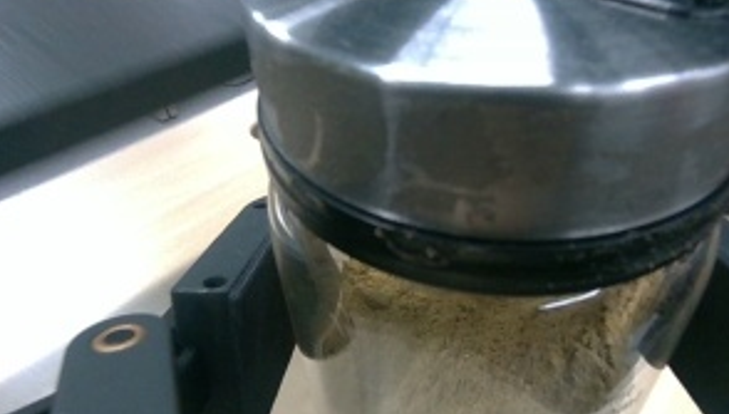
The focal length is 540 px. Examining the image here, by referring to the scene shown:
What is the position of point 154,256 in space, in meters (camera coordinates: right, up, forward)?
(-0.163, -0.038, 0.447)

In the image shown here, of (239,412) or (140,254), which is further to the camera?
(140,254)

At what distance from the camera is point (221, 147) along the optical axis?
0.57 meters

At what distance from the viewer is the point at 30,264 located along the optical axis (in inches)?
17.67

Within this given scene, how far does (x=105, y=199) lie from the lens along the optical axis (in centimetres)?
51.0

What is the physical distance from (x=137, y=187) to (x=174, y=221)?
0.07 m

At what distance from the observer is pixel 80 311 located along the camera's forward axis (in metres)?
0.41

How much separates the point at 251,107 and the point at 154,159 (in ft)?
0.42

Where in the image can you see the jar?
(497, 256)

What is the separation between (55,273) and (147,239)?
6.7 cm

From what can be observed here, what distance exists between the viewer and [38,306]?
414 mm

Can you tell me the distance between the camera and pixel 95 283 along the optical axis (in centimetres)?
42.7

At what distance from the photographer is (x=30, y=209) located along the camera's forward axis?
1.660 ft

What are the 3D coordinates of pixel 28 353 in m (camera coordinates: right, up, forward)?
(-0.217, -0.095, 0.382)

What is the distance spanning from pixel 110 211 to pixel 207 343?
1.521ft

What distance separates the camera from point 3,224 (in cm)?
49.2
